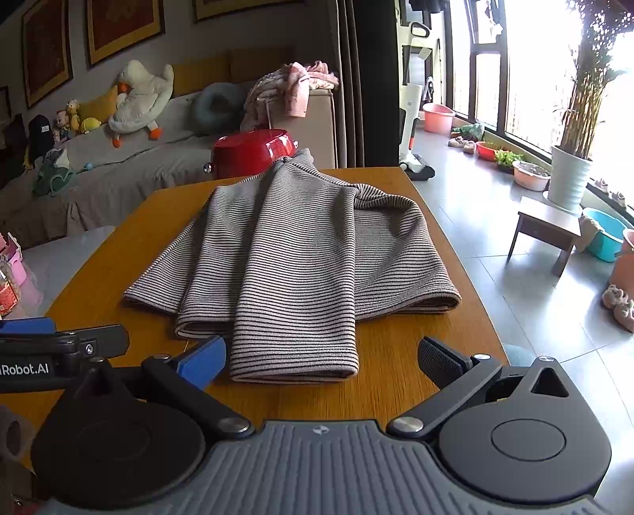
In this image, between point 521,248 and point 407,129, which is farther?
point 407,129

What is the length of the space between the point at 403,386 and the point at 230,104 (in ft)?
5.16

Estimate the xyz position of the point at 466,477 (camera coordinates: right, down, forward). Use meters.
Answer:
(0.026, 0.037, 0.038)

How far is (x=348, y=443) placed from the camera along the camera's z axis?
0.05 metres

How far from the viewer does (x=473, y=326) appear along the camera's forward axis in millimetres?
224

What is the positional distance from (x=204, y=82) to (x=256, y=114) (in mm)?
802

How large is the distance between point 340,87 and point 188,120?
0.92m

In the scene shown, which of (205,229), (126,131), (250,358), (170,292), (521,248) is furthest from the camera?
(126,131)

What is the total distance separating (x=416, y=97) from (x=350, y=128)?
834mm

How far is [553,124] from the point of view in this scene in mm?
1607

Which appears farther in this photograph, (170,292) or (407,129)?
(407,129)

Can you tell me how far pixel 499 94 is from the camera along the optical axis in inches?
86.42

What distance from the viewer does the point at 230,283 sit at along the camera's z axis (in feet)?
0.90

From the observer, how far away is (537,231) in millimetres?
1014

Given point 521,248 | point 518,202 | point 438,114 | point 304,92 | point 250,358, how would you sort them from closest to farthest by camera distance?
point 250,358, point 304,92, point 521,248, point 518,202, point 438,114

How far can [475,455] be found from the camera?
0.140 feet

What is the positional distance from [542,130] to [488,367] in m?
2.77

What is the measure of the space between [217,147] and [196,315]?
646mm

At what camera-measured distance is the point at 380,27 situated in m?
1.06

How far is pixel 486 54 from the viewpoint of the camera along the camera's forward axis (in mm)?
2144

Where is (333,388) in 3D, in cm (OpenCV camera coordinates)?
(0.8, 8.4, 19.4)

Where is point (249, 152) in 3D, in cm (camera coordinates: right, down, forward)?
(-18.6, -30.2, 71.5)

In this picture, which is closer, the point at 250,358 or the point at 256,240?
the point at 250,358
